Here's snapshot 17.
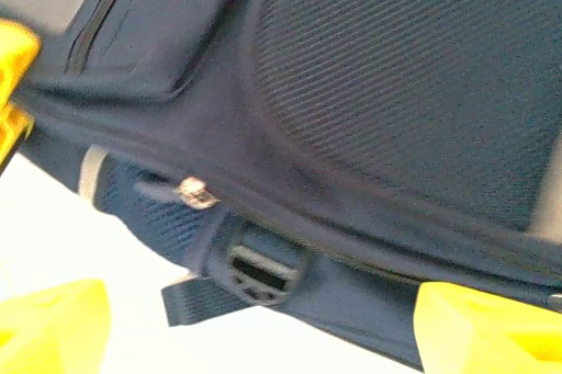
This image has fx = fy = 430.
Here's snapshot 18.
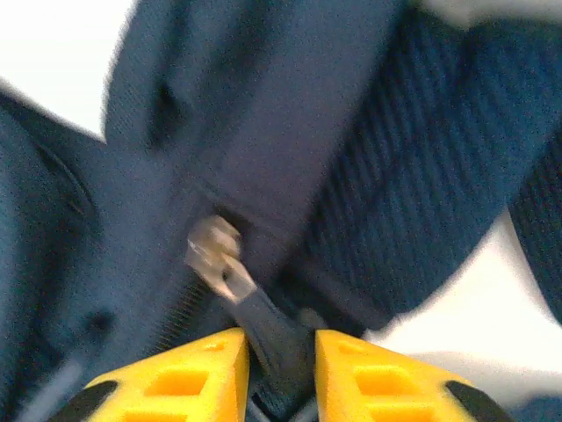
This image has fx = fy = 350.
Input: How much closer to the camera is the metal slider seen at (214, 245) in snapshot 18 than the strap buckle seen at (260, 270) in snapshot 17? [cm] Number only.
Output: 8.9
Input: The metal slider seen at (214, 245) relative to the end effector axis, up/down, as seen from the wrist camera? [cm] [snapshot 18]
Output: up 2.6
